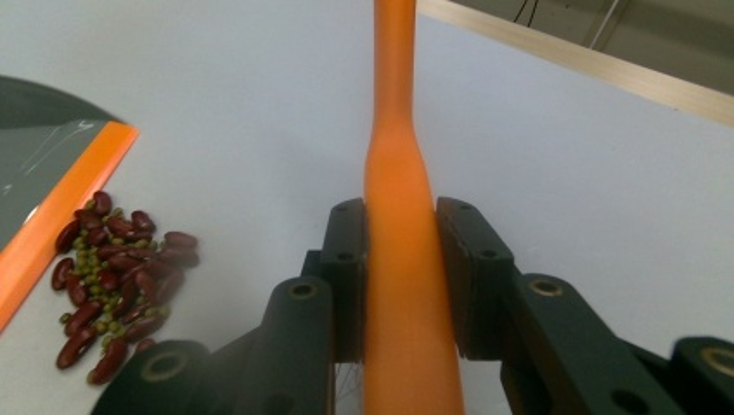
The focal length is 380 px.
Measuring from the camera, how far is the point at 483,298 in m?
0.075

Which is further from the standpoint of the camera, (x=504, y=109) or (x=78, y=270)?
(x=504, y=109)

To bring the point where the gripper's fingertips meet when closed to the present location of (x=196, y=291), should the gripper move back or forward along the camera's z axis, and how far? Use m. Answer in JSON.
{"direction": "forward", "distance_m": 0.052}

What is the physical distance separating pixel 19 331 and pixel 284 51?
243 millimetres

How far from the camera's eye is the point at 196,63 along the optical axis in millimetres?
283

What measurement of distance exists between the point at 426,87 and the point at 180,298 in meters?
0.215

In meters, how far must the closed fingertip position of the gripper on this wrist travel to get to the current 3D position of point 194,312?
0.101

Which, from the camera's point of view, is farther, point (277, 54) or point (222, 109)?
point (277, 54)

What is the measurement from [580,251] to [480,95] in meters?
0.138

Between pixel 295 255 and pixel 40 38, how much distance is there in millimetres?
291

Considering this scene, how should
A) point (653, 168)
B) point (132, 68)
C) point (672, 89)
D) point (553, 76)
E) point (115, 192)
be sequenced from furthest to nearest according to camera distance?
point (672, 89) → point (553, 76) → point (132, 68) → point (653, 168) → point (115, 192)

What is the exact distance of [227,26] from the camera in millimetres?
323

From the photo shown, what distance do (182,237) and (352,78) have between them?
170mm

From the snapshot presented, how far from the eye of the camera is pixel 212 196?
199mm

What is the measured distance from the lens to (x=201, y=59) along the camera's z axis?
0.941 feet

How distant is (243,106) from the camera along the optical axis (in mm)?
252

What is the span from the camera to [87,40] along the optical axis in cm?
29.4

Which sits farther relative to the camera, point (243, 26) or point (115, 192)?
point (243, 26)

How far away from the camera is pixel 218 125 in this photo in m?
0.237

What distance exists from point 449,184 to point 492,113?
3.24 inches

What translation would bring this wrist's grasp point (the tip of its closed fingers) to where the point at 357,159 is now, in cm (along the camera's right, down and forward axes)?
(-1.4, -3.4, 11.2)

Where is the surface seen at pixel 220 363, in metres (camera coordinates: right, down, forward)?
(-0.024, 0.026, 0.061)

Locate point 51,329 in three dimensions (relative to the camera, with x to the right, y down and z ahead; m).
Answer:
(-0.126, 0.049, 0.150)

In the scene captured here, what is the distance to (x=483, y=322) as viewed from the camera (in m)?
0.076

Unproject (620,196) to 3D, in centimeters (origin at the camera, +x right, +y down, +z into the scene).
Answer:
(14.9, -0.6, 21.9)

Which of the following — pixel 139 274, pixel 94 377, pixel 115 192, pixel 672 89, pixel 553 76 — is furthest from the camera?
pixel 672 89

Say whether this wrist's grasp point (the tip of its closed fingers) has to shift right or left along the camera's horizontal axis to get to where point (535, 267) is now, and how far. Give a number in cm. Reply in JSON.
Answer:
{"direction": "right", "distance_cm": 7.4}
